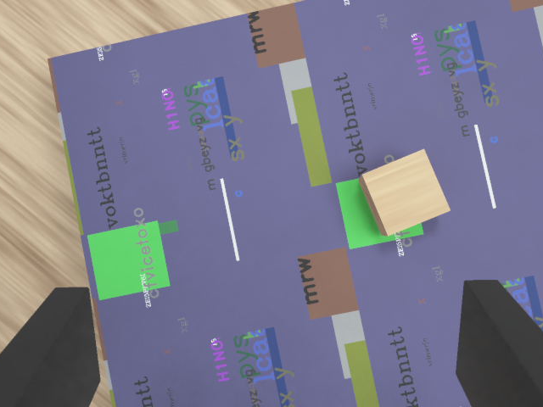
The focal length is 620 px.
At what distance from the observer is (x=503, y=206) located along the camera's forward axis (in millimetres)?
236

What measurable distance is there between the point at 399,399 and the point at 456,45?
0.454 feet

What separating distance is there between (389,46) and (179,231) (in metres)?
0.110

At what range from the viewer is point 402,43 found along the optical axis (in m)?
0.242

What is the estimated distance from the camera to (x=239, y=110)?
246 millimetres

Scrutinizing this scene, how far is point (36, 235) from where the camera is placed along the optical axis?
0.929ft

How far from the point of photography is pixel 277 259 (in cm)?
24.2

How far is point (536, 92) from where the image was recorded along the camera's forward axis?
23.7 centimetres

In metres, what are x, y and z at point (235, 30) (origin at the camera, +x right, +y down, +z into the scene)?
(-0.014, -0.069, 0.247)

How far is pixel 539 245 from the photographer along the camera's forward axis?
234mm

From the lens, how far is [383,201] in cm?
21.6

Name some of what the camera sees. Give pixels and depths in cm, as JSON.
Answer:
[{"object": "book", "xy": [285, 225], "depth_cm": 24.2}, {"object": "cube", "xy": [403, 193], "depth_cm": 21.6}]

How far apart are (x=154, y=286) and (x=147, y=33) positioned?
11.7cm

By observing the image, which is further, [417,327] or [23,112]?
[23,112]

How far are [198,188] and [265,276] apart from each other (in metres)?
0.044

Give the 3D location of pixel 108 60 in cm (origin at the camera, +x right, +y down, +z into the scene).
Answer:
(-6.6, -5.8, 25.1)
